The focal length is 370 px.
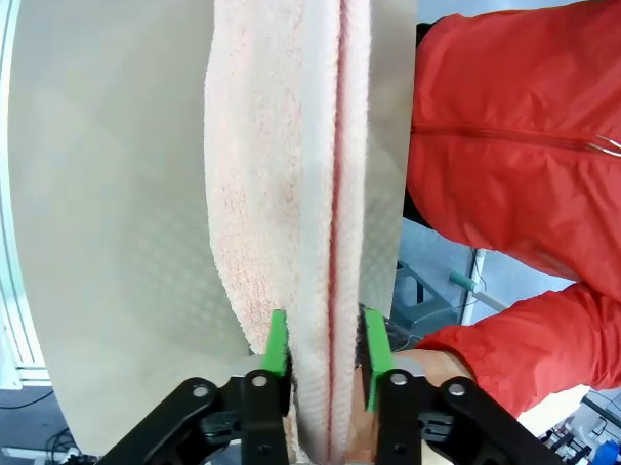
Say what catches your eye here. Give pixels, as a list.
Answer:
- towel (293, 140)

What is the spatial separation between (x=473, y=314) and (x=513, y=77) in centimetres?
197.1

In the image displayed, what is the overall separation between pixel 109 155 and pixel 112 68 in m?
0.11

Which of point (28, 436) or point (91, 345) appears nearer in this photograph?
point (91, 345)

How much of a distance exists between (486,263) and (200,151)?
193.9 centimetres

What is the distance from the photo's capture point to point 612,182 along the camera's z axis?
0.963 ft

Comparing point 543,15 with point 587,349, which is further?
point 543,15

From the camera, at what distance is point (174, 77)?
0.43m

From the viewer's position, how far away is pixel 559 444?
261.0cm

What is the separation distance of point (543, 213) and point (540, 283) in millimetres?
2352

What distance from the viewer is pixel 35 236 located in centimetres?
40.6

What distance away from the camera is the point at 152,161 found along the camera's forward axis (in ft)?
1.46

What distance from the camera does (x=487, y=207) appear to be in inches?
18.00

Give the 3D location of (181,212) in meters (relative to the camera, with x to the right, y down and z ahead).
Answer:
(-0.172, -0.027, 0.476)

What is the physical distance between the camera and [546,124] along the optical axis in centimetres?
35.4

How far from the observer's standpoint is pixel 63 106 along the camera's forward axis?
0.38 meters

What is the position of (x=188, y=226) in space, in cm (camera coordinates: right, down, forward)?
(-16.5, -0.8, 48.3)

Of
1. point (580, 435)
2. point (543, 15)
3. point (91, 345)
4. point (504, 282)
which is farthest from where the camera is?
point (580, 435)
